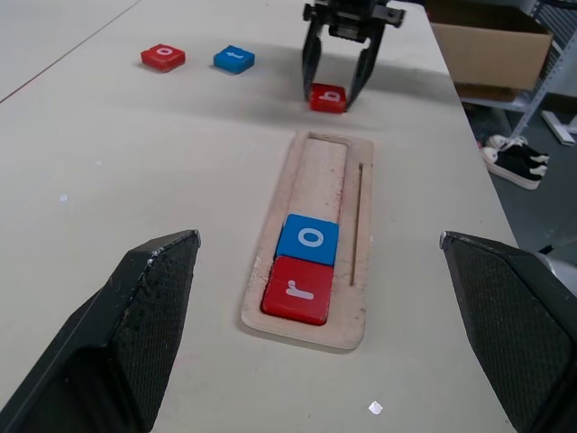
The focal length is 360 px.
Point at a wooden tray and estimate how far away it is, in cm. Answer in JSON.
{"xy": [325, 184], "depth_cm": 23.9}
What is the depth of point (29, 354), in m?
0.151
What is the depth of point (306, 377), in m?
0.156
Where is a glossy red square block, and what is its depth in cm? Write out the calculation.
Position in the image: (297, 295)
Opposite edges: (268, 283), (329, 297)
Apparent size = sqrt((329 - 268)**2 + (297 - 283)**2) = 63 px
Real size ~ 3.0 cm
Depth = focal length * real size / apparent size = 360 * 3.0 / 63 = 17.1 cm
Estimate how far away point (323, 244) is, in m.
0.195
